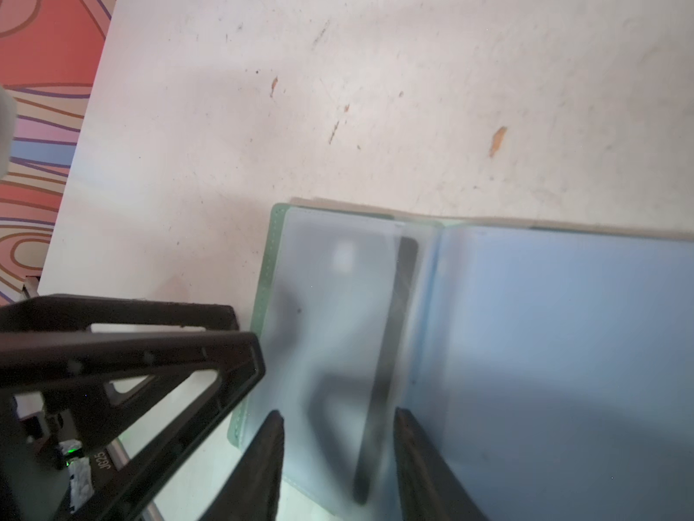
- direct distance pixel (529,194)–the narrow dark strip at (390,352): 6.3 centimetres
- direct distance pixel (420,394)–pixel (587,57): 10.6 centimetres
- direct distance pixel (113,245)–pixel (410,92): 26.1 centimetres
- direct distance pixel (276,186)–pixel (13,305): 11.2 centimetres
